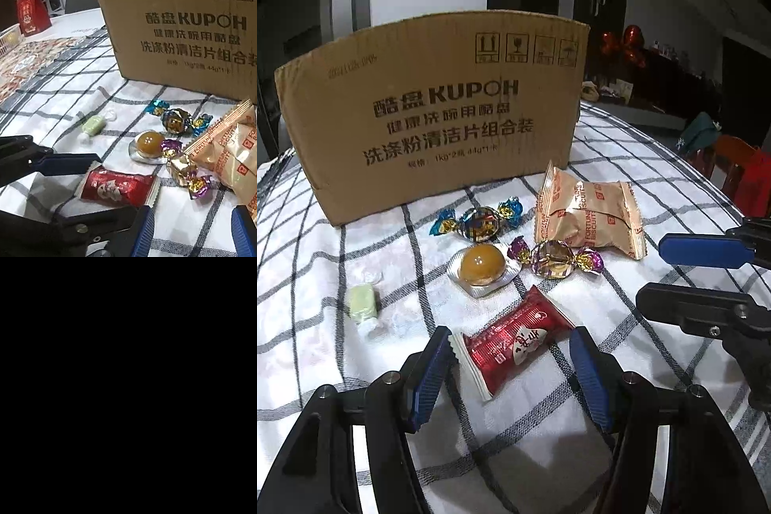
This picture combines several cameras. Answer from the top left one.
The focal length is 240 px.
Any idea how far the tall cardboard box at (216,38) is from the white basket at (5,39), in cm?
89.1 cm
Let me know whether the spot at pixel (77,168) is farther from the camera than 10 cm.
yes
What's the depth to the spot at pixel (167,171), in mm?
188 mm
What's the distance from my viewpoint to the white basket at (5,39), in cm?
80.4 cm
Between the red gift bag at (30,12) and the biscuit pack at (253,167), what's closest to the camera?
the biscuit pack
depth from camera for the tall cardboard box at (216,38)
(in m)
0.191 m
